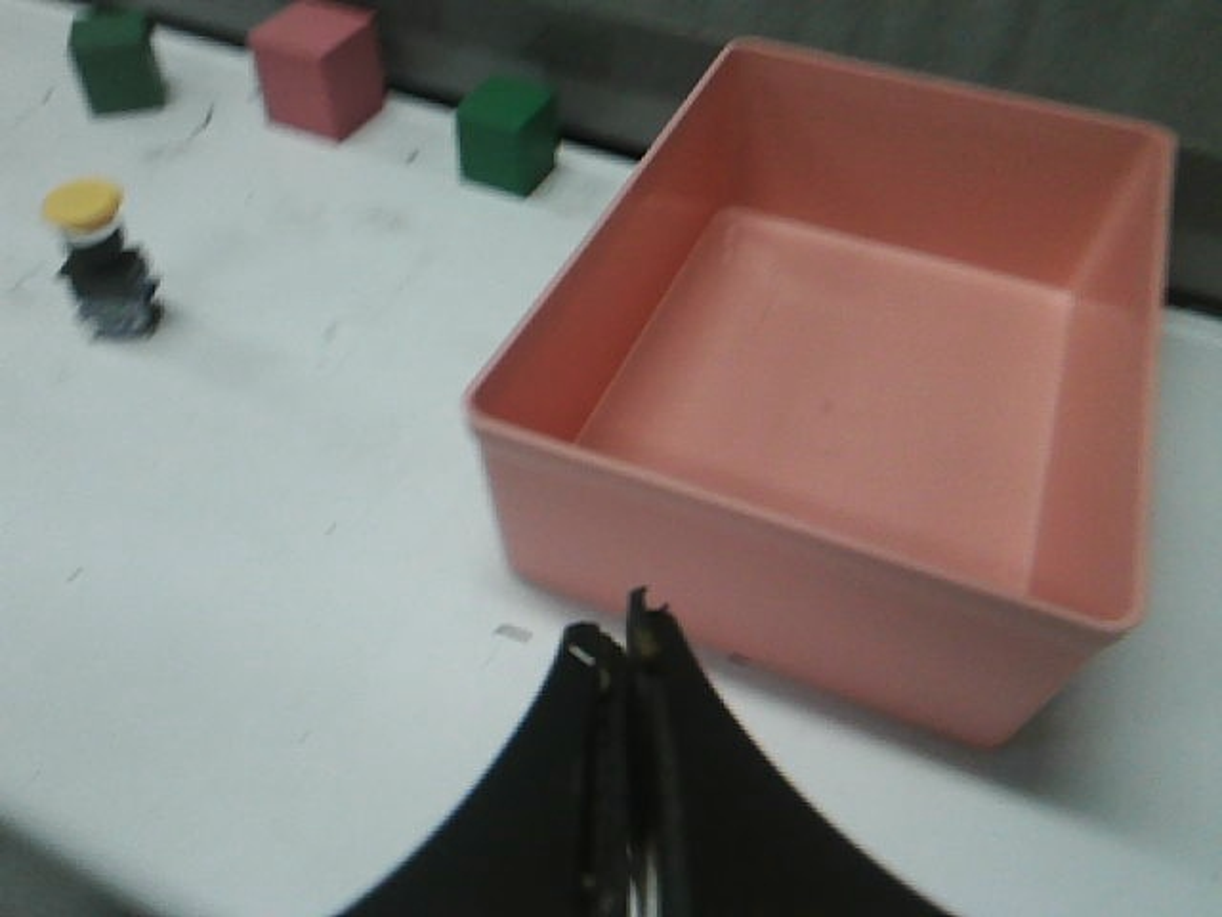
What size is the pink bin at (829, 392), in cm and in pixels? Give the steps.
True size ≈ 23.5 cm
Opposite edges: (527, 319), (1150, 453)
Size in pixels = √((1150 − 527)² + (453 − 319)²) = 637 px
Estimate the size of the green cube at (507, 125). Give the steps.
True size ≈ 7.0 cm
Opposite edges: (507, 79), (507, 190)
Size in pixels = 190 − 79 = 111 px
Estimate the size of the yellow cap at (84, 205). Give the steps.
True size ≈ 3.6 cm
Opposite edges: (42, 205), (119, 205)
Size in pixels = 119 − 42 = 77 px
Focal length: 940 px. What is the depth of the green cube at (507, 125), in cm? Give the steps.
Distance = focal length × true size / size in pixels = 940 × 7.0 / 111 = 59.3 cm
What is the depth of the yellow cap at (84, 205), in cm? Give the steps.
Distance = focal length × true size / size in pixels = 940 × 3.6 / 77 = 43.9 cm
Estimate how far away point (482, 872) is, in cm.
6.5
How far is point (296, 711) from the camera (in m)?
0.370
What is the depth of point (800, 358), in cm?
51.0
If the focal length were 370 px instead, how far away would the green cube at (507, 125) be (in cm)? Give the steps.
Distance = focal length × true size / size in pixels = 370 × 7.0 / 111 = 23.3 cm
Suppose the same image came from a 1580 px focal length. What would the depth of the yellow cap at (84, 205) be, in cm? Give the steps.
Distance = focal length × true size / size in pixels = 1580 × 3.6 / 77 = 73.9 cm
